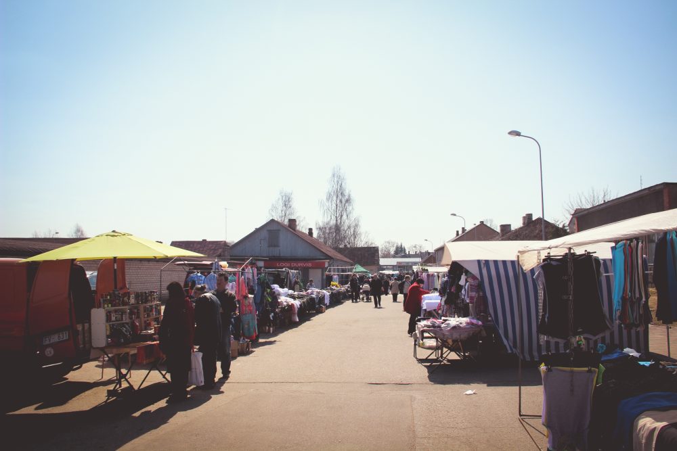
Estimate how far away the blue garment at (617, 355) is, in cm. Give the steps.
Opposite edges: (600, 358), (632, 351)
Actual span ≈ 41.3 cm
Span in pixels = √((632 − 600)² + (358 − 351)²) = 33 px
Focal length ≈ 480 px
Depth = focal length × actual span ÷ span in pixels = 480 × 41.3 ÷ 33 = 600.7 cm
